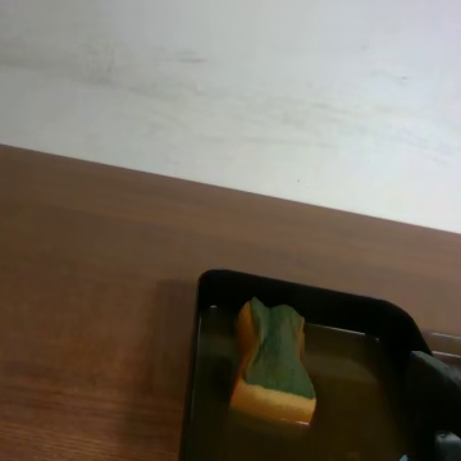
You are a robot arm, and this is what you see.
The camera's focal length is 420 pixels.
**Question:** Given the gripper's current pointing direction, how far ahead of the fingertips is the tray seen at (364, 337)? Tell me briefly.
**Answer:** Estimated 9 inches.

**Question:** Does reaching the sponge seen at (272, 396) mean moving the hand left or right? Tell me briefly.
**Answer:** Right, judging by the image.

**Question:** left/right distance from the fingertips to the tray
Tell me briefly.
**Answer:** Estimate: 6 inches to the right.

**Question:** How far must the end effector move forward until its tips are level with the sponge? Tell me briefly.
**Answer:** 5 inches.

